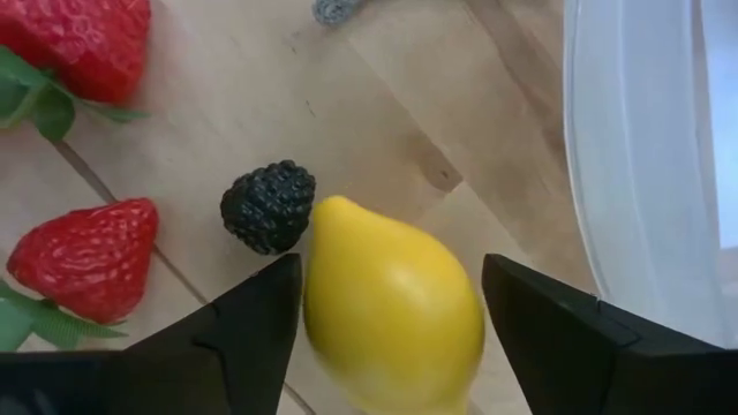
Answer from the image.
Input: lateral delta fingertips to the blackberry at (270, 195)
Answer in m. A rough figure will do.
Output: left: 0.04 m
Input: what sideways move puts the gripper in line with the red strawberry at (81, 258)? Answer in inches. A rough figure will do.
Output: left: 3 in
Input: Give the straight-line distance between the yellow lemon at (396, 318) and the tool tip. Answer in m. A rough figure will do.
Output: 0.03 m
